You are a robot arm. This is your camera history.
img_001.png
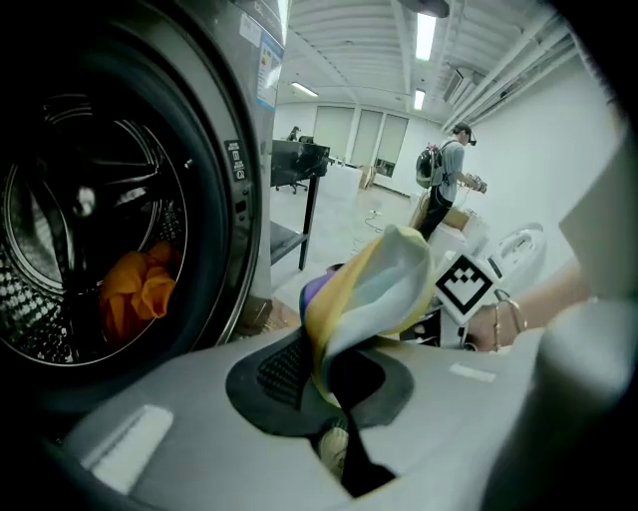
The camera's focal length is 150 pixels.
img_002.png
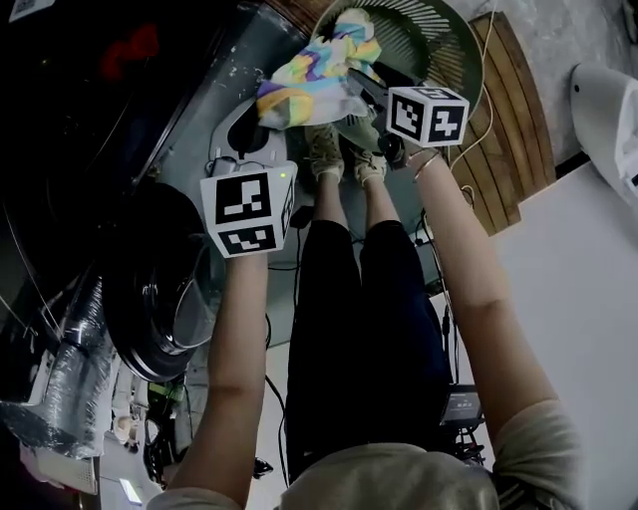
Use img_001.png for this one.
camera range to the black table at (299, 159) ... 50cm.
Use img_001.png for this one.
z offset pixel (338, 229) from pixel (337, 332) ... 174cm.
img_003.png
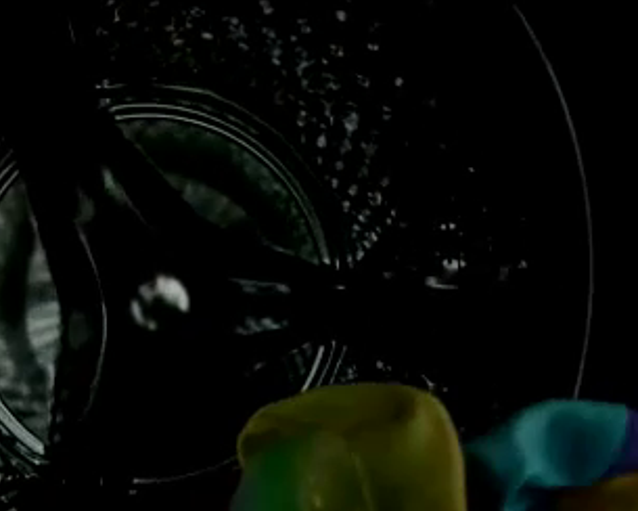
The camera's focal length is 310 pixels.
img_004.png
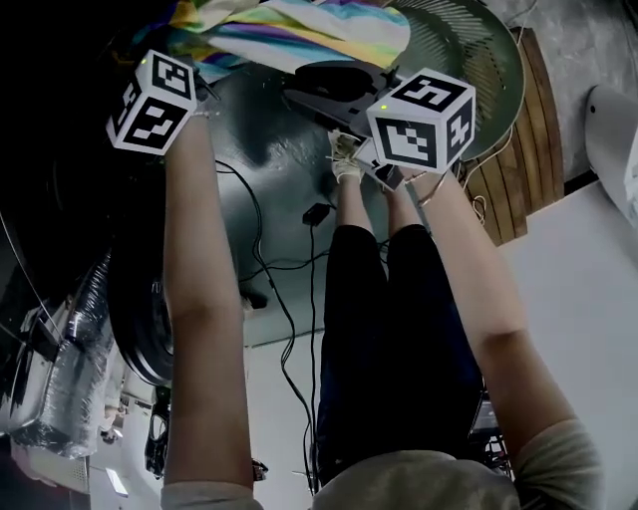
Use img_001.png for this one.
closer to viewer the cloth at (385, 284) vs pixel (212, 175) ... The cloth at (385, 284).
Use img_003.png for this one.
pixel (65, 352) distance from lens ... 29cm.
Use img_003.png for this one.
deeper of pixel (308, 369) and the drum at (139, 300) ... Pixel (308, 369).
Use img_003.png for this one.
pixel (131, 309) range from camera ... 35cm.
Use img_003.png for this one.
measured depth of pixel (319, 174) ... 44cm.
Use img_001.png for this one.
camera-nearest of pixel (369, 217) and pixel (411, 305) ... Pixel (411, 305).
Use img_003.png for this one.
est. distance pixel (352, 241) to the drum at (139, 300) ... 29cm.
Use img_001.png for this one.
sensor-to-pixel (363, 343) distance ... 8cm.
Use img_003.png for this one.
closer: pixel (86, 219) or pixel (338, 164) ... Pixel (86, 219).
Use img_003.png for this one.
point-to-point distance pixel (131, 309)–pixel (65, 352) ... 9cm.
